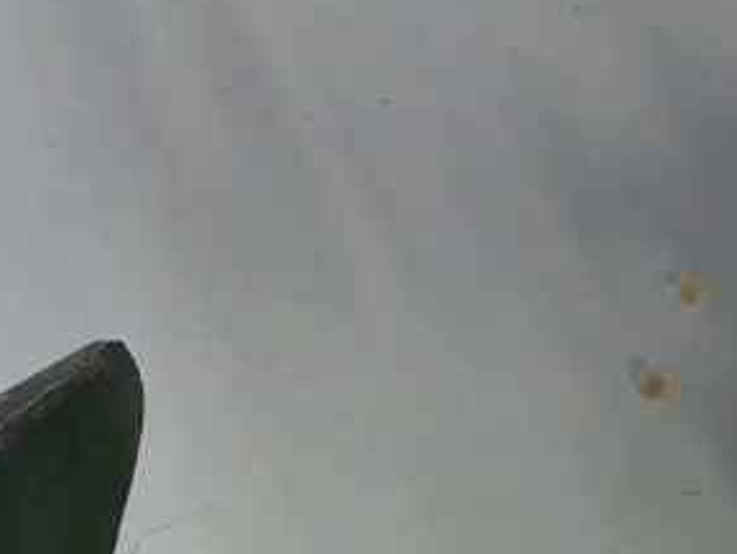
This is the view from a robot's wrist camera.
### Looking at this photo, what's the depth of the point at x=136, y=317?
433 mm

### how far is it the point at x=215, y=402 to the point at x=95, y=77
176 mm

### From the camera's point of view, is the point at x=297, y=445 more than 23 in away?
No

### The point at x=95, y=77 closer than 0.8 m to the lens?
Yes

